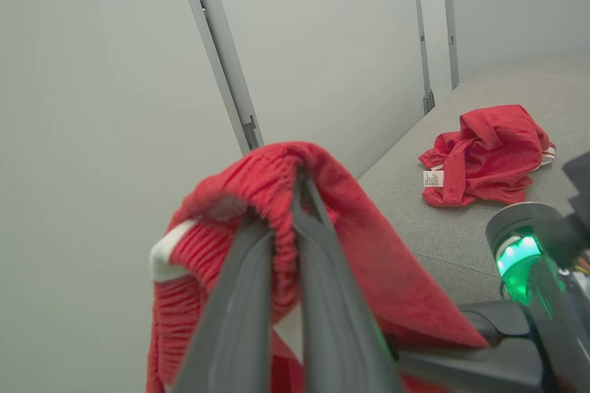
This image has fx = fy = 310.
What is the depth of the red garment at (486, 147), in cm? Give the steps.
Real span ≈ 13.3 cm
Endpoints: (484, 108), (489, 200)
Span in the image = √((489 − 484)² + (200 − 108)²) = 92 px
Depth = focal length × real span / span in the image = 310 × 13.3 / 92 = 44.8 cm
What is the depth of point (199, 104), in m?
0.647
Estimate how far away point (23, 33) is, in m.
0.428
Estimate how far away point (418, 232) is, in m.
0.457
